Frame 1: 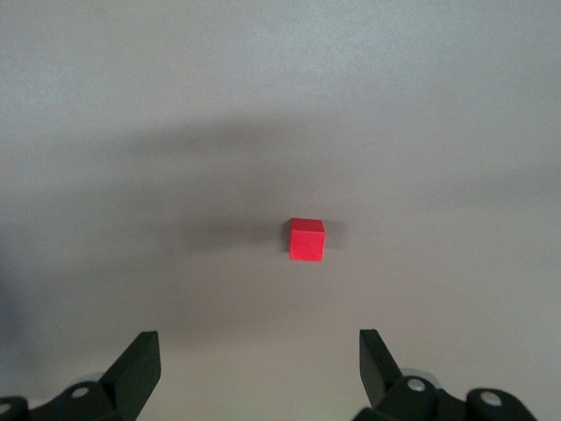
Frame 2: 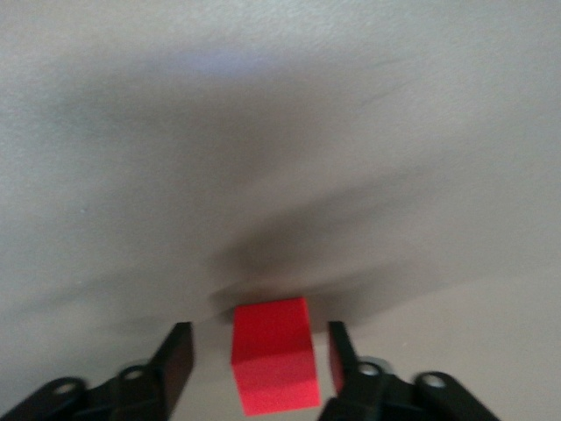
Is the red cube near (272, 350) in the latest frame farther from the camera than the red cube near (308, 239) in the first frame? no
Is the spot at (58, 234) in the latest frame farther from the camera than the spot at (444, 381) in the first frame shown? no
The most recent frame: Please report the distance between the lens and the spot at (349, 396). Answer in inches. about 3.7 inches
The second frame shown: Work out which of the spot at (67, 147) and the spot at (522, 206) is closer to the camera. the spot at (67, 147)
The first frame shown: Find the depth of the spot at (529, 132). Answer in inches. about 13.8 inches
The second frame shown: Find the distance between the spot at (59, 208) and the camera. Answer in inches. about 5.5 inches
